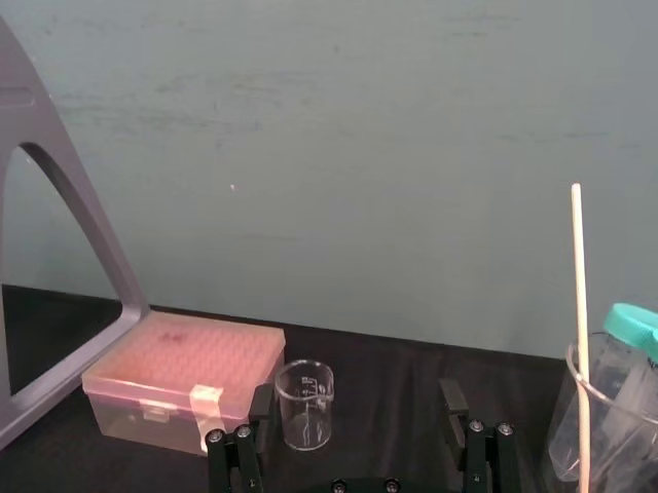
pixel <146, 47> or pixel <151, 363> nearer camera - pixel <151, 363>
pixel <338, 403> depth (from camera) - 0.313 m
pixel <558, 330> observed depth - 0.647 m
